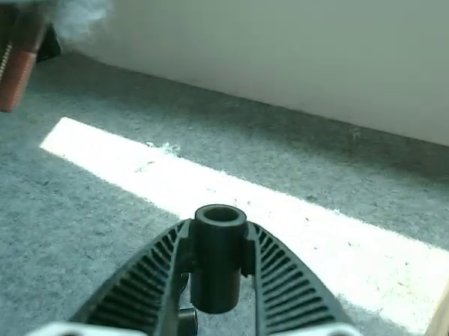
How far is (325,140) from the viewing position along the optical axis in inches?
16.60

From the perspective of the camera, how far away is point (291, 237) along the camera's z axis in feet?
0.964

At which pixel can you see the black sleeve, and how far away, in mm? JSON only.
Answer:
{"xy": [216, 256], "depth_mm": 112}

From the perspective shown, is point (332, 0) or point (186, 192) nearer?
point (186, 192)

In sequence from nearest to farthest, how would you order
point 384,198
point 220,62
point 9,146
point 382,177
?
point 384,198, point 382,177, point 9,146, point 220,62

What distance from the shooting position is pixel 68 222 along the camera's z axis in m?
0.316

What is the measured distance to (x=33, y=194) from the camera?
348 mm

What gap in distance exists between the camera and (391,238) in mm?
291

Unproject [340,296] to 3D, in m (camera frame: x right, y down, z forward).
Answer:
(0.085, 0.095, 0.247)

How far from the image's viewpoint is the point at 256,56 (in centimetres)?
48.1

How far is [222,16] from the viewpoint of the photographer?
1.564 feet

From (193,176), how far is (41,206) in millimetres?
150

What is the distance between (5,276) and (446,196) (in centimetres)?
40.2

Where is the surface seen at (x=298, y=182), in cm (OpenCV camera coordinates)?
(7.9, 1.5, 35.6)

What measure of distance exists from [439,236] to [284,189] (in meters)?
0.144

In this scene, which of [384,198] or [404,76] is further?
[404,76]

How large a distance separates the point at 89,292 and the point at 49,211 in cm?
10.8

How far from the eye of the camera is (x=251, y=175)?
14.47 inches
